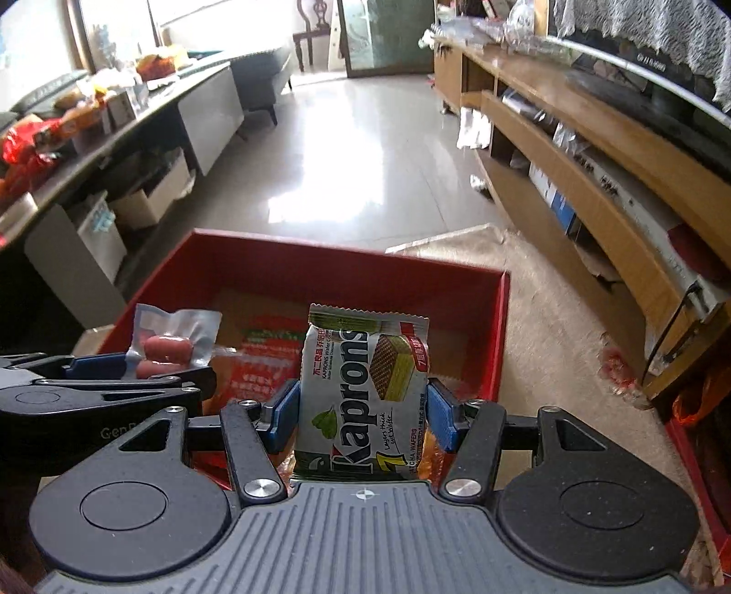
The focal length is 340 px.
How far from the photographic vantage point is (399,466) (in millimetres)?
119

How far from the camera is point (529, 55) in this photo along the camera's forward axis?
67.3 cm

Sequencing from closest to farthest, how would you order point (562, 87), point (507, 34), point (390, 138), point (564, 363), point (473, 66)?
point (564, 363)
point (562, 87)
point (507, 34)
point (473, 66)
point (390, 138)

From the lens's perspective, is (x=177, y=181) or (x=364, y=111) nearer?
(x=177, y=181)

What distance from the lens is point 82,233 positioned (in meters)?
0.453

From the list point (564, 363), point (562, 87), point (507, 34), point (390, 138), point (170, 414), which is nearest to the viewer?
point (170, 414)

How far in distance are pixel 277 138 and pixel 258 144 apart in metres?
0.088

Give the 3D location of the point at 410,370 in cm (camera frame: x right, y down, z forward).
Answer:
(1.8, 2.4, 13.0)

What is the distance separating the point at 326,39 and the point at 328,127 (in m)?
1.925

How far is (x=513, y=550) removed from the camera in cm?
4.0

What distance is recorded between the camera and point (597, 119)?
0.325m

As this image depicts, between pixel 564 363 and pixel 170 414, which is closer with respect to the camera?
pixel 170 414

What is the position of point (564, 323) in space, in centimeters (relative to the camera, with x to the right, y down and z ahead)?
(17.0, 1.2, 25.6)

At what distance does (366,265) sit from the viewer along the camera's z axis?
0.803 ft

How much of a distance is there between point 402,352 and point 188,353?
5.26 inches

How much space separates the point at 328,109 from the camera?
4.986 ft

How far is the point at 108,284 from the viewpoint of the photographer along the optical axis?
0.498 metres

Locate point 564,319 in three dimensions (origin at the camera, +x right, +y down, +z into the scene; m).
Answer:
(0.172, 0.009, 0.259)

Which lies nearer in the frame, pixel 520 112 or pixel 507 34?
pixel 520 112

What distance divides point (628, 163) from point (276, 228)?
2.614ft

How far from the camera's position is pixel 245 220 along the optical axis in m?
0.903

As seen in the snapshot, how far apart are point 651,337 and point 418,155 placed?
927mm

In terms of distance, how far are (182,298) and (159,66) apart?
169.6 centimetres
